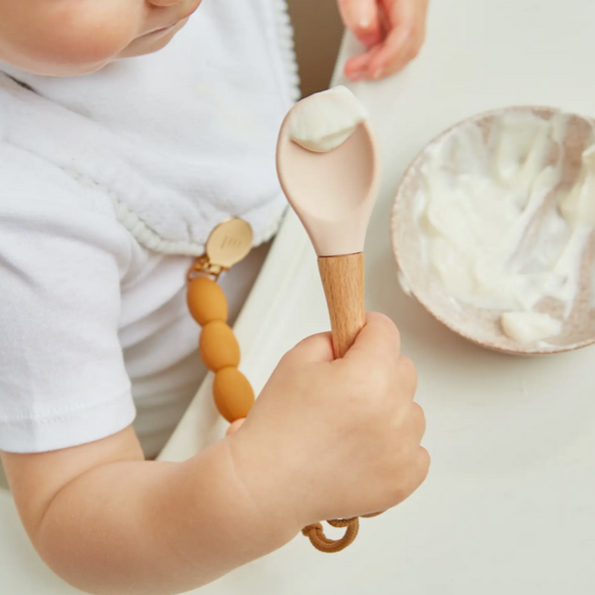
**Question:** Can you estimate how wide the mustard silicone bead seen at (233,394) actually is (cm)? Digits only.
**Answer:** 1.5

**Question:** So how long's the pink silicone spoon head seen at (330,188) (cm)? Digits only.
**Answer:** 5.0

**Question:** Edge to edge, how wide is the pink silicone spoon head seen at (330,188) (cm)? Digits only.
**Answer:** 3.0

